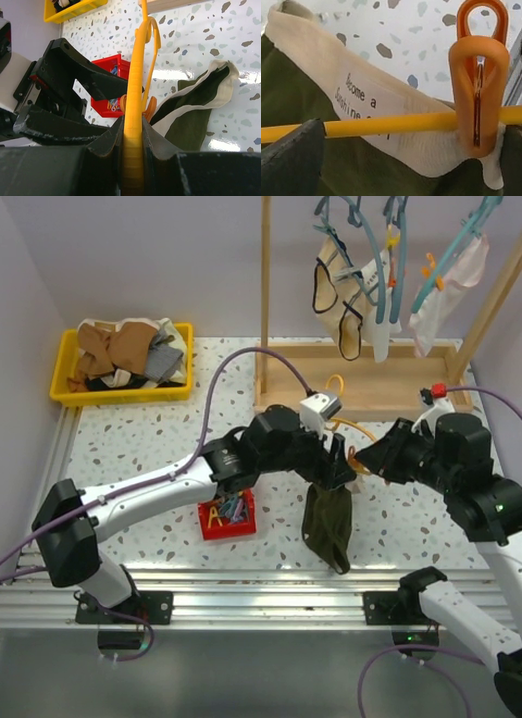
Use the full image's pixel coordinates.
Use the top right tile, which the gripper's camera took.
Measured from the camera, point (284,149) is 115 mm away.
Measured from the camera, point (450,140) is 156 mm away.
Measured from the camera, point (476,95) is 114 mm away.
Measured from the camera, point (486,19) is 479 mm away.
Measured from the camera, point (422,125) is 139 mm away.
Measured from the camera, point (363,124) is 147 mm away.
